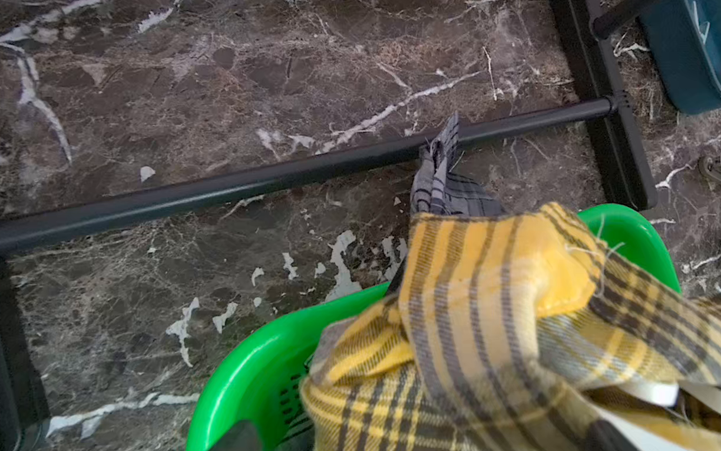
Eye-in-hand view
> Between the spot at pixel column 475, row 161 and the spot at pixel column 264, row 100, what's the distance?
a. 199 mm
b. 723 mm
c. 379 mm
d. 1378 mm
a.
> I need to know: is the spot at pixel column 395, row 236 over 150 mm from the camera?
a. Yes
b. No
a.
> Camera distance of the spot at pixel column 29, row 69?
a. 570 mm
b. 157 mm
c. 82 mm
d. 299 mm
d.
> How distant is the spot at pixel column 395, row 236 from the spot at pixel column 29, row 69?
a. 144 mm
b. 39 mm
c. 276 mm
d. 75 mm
c.
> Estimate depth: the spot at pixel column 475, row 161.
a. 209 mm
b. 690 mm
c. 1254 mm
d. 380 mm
d.
